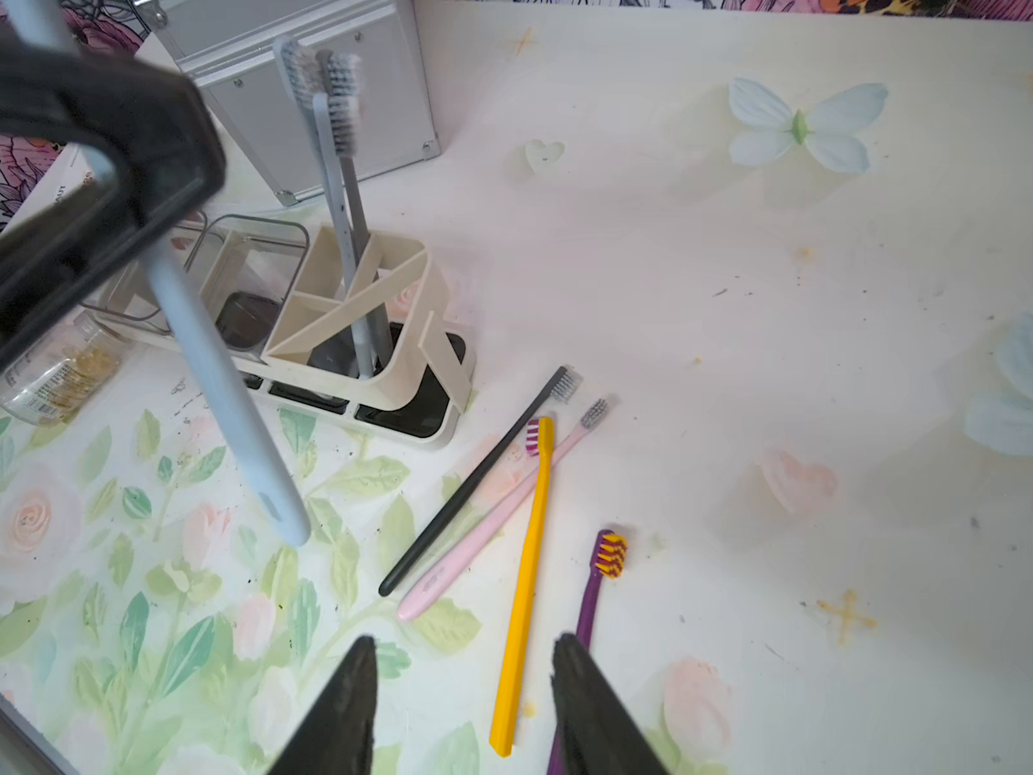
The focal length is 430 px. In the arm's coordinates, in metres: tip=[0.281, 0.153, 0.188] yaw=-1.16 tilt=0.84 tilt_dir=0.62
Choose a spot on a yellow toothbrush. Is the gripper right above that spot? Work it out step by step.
Yellow toothbrush: at (523, 599)
Spot straight below the gripper: (532, 606)
Error right in the image ≈ -0.005 m
Error up in the image ≈ 0.003 m
Image right, in the arm's axes = (cos(yaw), sin(yaw)) = (cos(-1.16), sin(-1.16)) = (0.399, -0.917)
Image up, in the arm's axes = (-sin(yaw), cos(yaw)) = (0.917, 0.399)
Move = error right · image right + error up · image up = -0.005 · (0.399, -0.917) + 0.003 · (0.917, 0.399) = (0.001, 0.006) m
New position = tip + move = (0.281, 0.153) + (0.001, 0.006) = (0.282, 0.159) m
Distance to move = √(0.001² + 0.006²) = 0.006 m
Lined up (within 0.02 m)? 0.006 < 0.02, so yes
